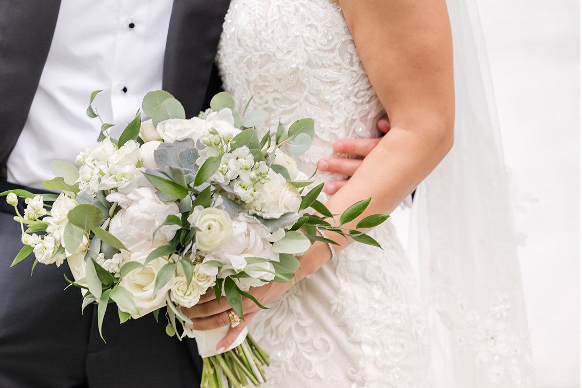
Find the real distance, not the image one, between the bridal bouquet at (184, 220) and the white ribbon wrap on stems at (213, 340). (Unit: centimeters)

23.2 centimeters

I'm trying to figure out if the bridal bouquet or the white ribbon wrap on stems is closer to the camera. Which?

the bridal bouquet

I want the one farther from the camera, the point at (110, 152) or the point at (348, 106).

the point at (348, 106)

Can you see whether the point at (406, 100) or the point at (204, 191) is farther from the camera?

the point at (406, 100)

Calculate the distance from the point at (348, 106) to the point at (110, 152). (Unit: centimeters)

35.5 centimeters

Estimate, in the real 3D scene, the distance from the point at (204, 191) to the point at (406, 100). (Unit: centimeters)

33.2 centimeters

